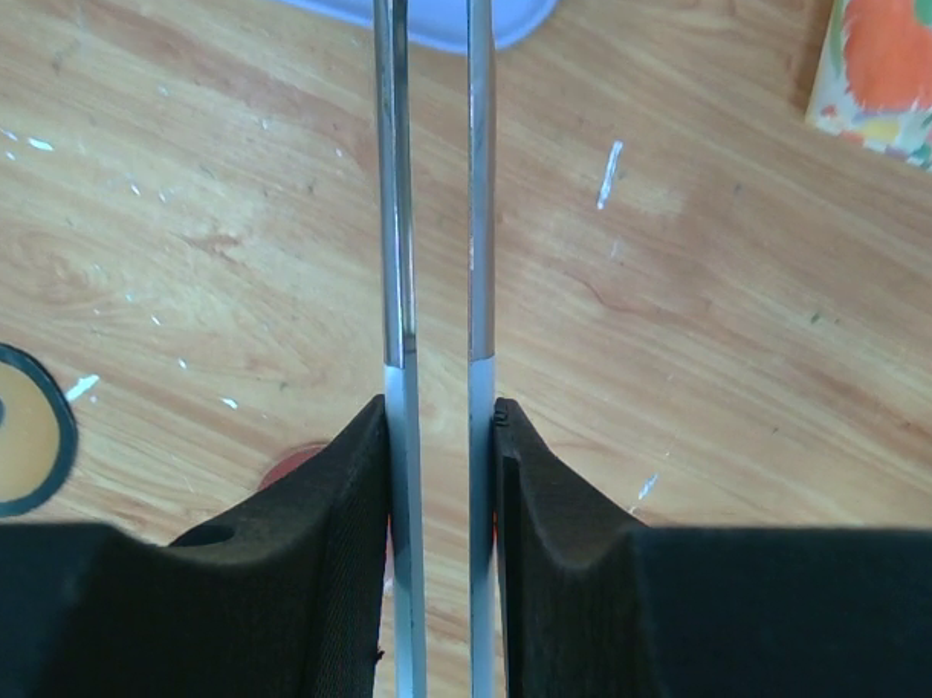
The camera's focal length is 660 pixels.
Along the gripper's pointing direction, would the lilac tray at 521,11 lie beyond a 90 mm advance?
yes
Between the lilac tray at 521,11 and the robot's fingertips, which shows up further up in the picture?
the lilac tray at 521,11
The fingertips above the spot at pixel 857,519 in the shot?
yes
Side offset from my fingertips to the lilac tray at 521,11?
22 mm right
